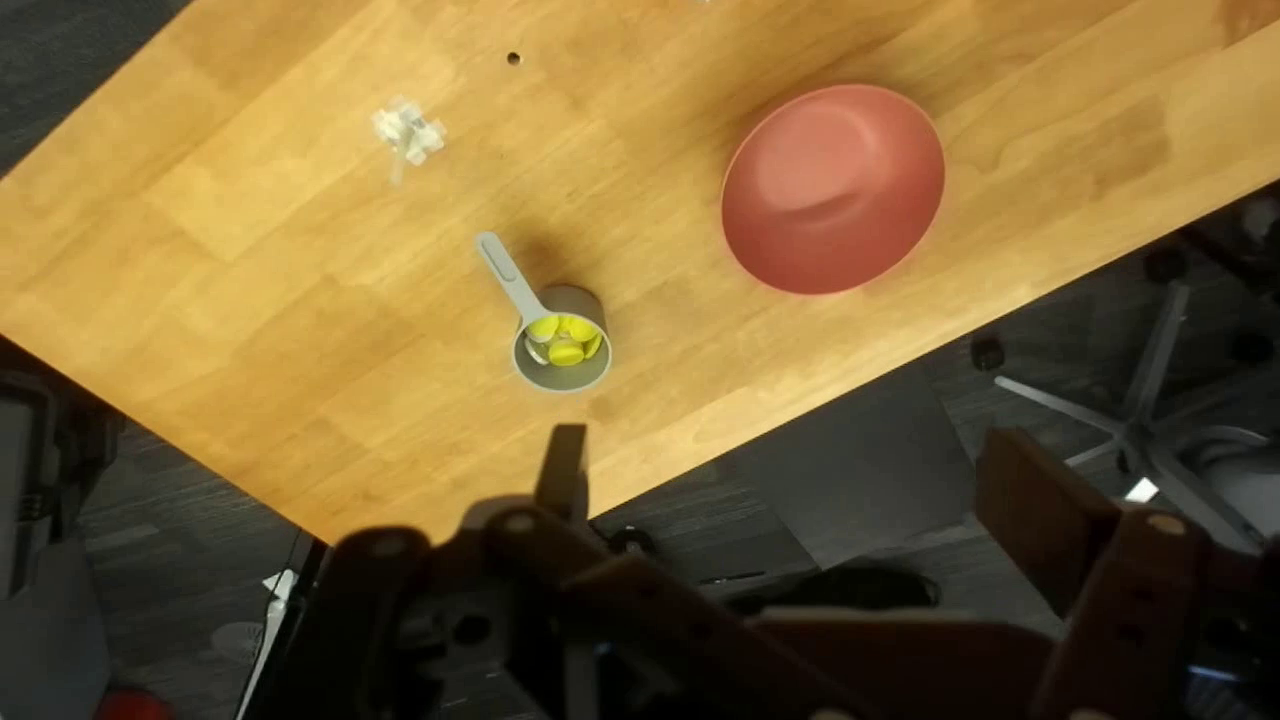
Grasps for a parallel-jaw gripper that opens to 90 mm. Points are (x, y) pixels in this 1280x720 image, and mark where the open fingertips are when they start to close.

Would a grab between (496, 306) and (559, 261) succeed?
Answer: Yes

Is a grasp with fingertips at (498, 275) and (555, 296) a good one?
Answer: No

